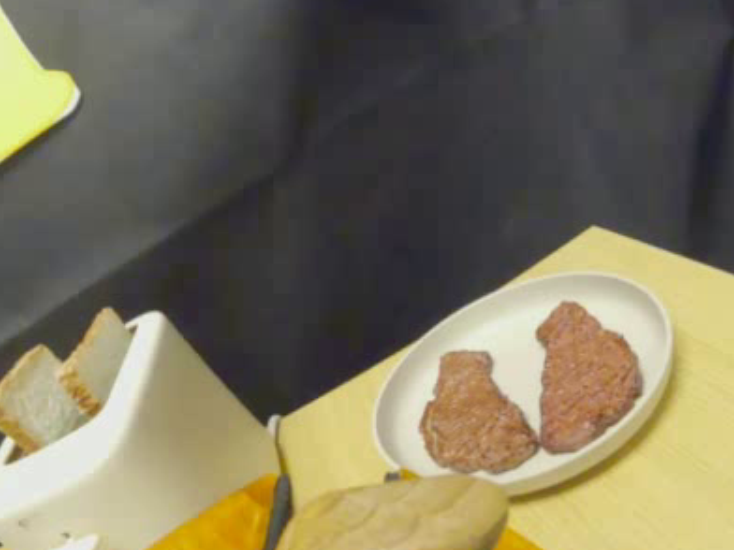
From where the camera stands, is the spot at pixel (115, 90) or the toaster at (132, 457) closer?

In the depth comparison of the spot at pixel (115, 90) and the toaster at (132, 457), the closer one is the toaster at (132, 457).

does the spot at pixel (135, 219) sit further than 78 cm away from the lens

no

